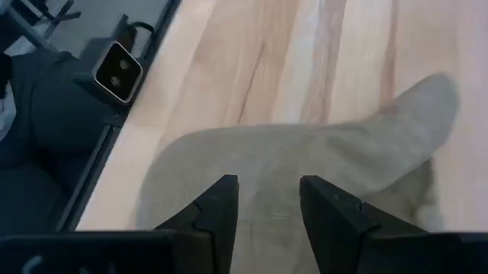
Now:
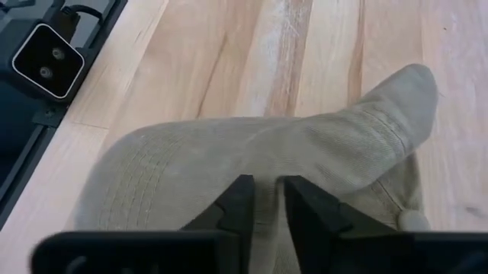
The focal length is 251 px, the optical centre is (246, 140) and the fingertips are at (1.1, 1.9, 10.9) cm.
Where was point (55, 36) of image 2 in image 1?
[123, 50]
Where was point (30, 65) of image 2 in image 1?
[105, 76]
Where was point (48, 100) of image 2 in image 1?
[115, 105]
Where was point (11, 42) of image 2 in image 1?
[93, 58]
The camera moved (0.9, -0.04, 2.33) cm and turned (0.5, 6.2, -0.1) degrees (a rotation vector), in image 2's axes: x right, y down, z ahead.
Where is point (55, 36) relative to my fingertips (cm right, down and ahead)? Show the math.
In image 1: (123, 50)
Lens distortion: small
With the camera's turn undone = (123, 50) rotated by (-0.5, -6.2, 0.1) degrees = (88, 47)
Parallax in x = 88 - 55 = 33 px
Pixels from centre = 88 - 246 = -158 px
Depth = (focal length * move right - pixels from centre * move ahead) / parallax = (251 * 0.9 - (-158) * 2.33) / 33 = (225.9 - (-368.14)) / 33 = 594.04 / 33 = 18.0 cm
Right of the camera ~ -13.9 cm
Down from the camera ~ -7.6 cm
From the fingertips = (right, down, depth) - fingertips = (-13.9, -7.6, 18.0) - (1.1, 1.9, 10.9) = (-15.0, -9.5, 7.1) cm
Between the fingers? no
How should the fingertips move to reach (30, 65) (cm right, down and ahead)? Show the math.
In image 1: (105, 76)
Lens distortion: small
With the camera's turn undone = (105, 76) rotated by (-0.5, -6.2, 0.1) degrees = (67, 74)
Parallax in x = 67 - 30 = 37 px
Pixels from centre = 67 - 246 = -179 px
Depth = (focal length * move right - pixels from centre * move ahead) / parallax = (251 * 0.9 - (-179) * 2.33) / 37 = (225.9 - (-417.07)) / 37 = 642.97 / 37 = 17.4 cm
Right of the camera ~ -15.2 cm
Down from the camera ~ -5.2 cm
From the fingertips = (right, down, depth) - fingertips = (-15.2, -5.2, 17.4) - (1.1, 1.9, 10.9) = (-16.3, -7.1, 6.5) cm
Between the fingers? no
